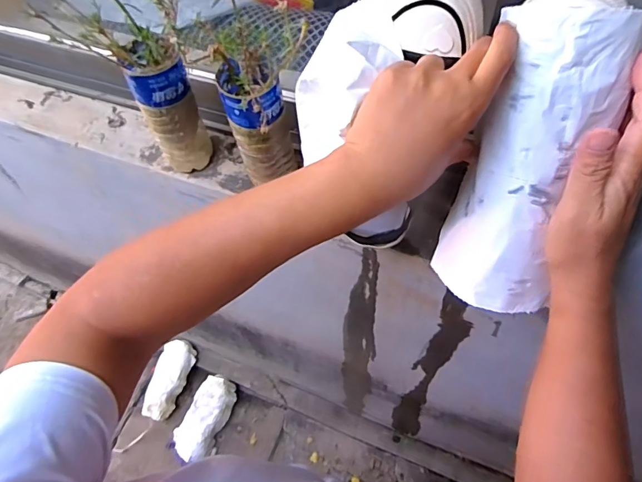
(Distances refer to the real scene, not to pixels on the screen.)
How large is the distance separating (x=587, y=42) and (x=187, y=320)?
1.120ft

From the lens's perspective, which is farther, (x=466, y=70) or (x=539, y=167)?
(x=539, y=167)

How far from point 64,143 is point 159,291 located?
478 mm

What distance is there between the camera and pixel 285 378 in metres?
1.449

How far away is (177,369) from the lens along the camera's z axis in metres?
1.505

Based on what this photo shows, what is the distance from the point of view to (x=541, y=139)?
326 mm

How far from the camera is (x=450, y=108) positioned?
295 millimetres

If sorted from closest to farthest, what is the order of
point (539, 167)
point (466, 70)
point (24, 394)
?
point (24, 394) < point (466, 70) < point (539, 167)

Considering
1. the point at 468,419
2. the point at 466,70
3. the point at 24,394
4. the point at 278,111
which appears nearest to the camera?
the point at 24,394

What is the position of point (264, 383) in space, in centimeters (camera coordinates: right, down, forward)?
(-19.2, 48.3, 147.0)

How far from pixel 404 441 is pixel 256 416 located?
0.509 meters

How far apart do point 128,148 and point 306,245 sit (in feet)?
1.407

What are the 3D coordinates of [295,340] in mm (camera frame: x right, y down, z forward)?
(-58, 229, 991)

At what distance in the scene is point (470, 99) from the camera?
296 millimetres

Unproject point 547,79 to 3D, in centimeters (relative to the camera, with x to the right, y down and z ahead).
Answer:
(16.3, -11.6, 31.1)

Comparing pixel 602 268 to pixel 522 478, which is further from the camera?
pixel 522 478

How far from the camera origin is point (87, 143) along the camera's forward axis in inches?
24.96

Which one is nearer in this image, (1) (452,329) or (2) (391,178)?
(2) (391,178)

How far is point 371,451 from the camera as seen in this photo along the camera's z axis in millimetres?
1415

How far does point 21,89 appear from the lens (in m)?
0.680

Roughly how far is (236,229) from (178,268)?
47 mm

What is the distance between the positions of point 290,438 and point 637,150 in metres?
1.419

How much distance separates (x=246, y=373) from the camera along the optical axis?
4.915 feet
